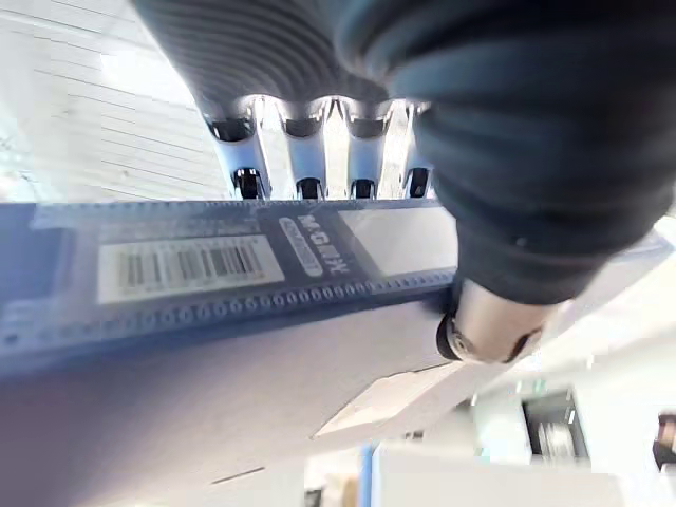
which farther the spot at (482,220) or the spot at (376,395)	spot at (376,395)
the spot at (255,118) distance to camera (millimetres)	107
farther from camera (the spot at (573,214) vs the spot at (407,283))	spot at (407,283)
deeper object, the spot at (524,238) vs the spot at (597,306)	spot at (597,306)
Distance (the spot at (255,118), the spot at (407,283)) (millimetres)	75
